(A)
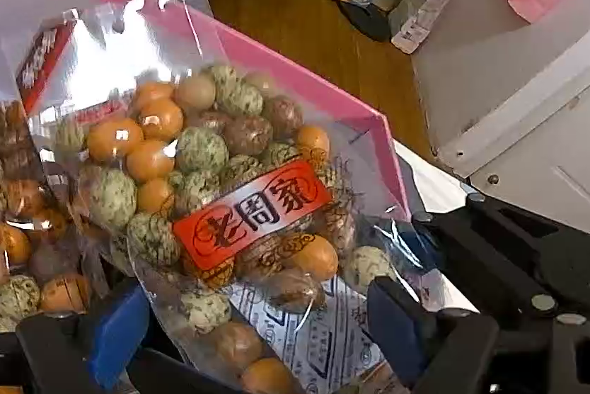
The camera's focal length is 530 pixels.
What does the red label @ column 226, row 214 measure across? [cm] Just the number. 1.4
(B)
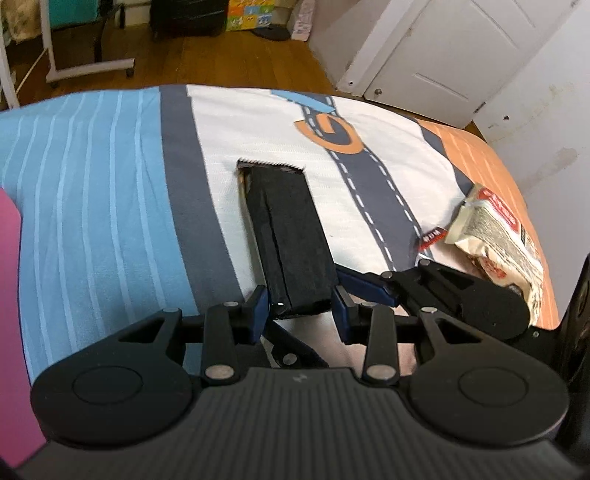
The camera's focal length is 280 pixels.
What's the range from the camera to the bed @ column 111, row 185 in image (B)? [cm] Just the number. 17.3
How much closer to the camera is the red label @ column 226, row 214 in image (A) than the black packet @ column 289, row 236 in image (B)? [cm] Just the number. 3.0
